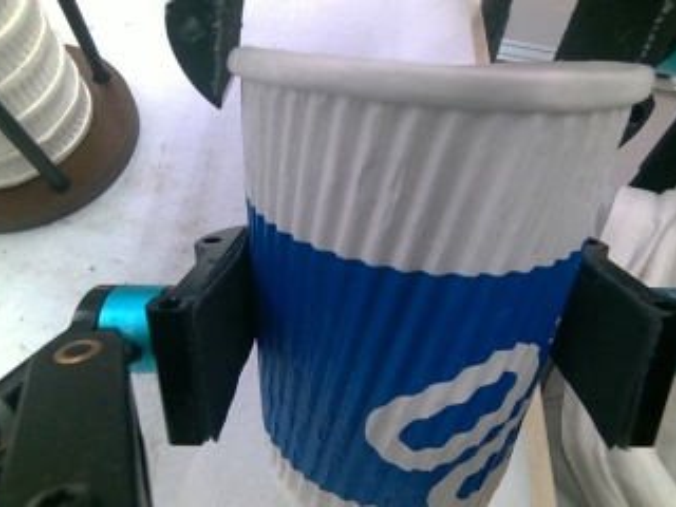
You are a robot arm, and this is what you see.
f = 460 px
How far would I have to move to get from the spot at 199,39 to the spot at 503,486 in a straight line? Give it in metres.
~0.180 m.

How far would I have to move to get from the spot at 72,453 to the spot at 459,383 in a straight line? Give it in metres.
~0.046 m.

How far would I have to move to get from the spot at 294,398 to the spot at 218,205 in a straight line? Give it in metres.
~0.157 m.

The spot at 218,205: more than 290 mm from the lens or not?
Nope.

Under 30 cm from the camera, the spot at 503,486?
Yep.

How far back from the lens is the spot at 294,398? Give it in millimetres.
~75 mm.

